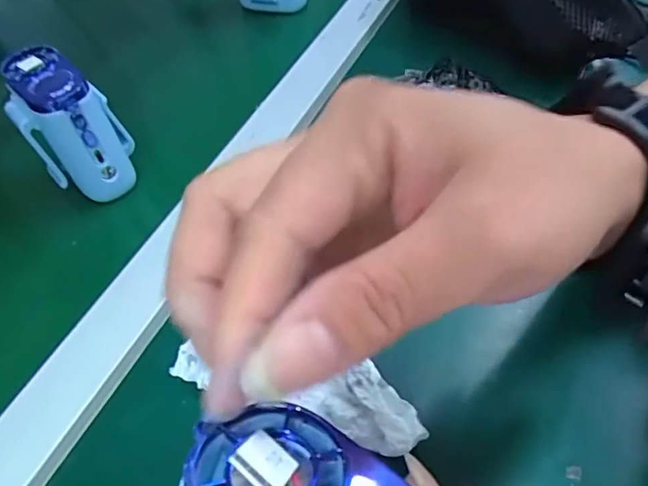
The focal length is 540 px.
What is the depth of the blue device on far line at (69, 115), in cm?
34.4
